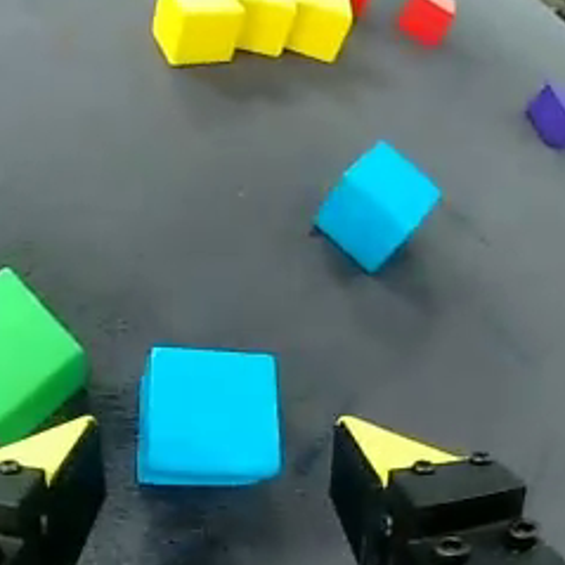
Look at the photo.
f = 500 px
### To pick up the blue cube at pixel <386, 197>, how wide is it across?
I'd estimate 4.1 centimetres.

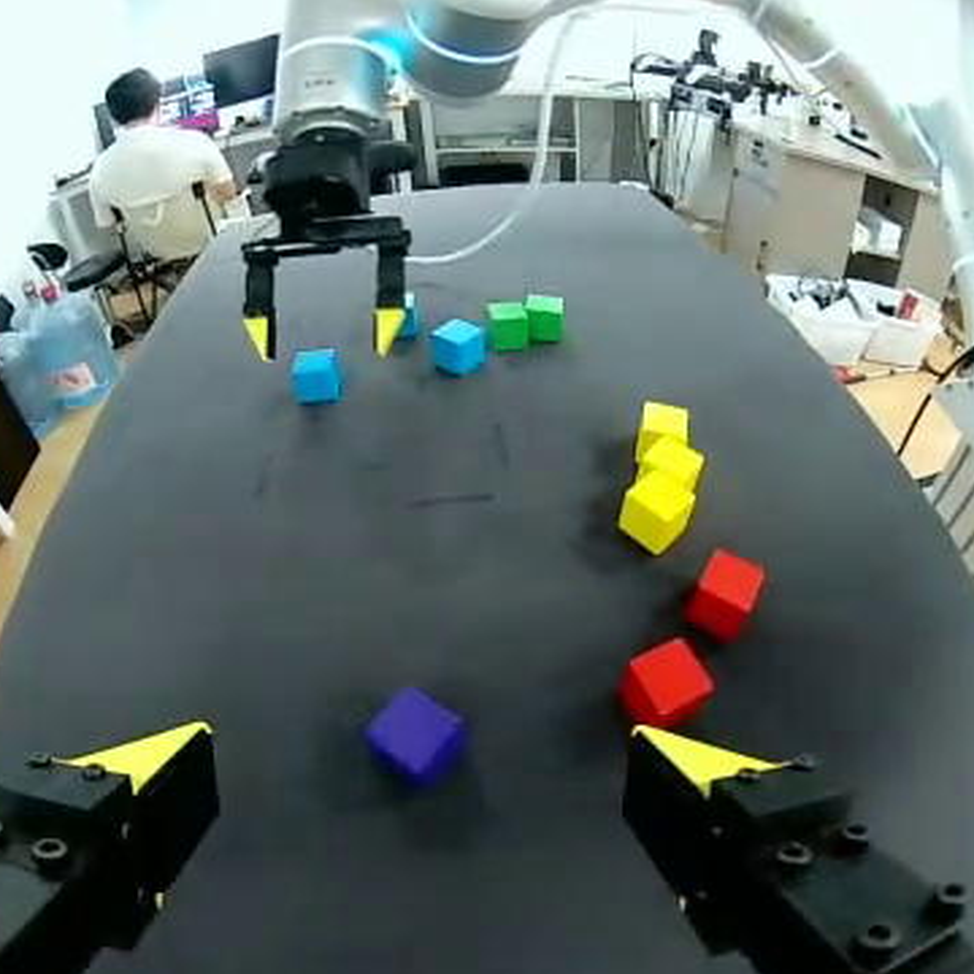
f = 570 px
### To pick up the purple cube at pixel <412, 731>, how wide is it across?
I'd estimate 3.6 centimetres.

